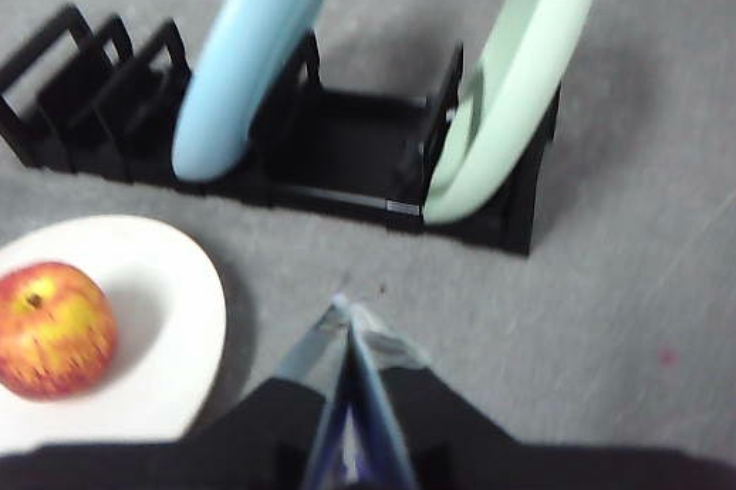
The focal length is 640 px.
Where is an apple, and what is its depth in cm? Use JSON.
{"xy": [43, 328], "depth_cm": 33.2}
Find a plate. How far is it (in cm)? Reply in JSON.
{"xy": [169, 283], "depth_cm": 41.7}
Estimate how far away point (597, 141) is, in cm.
45.3
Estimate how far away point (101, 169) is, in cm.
49.9
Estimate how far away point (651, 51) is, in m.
0.506
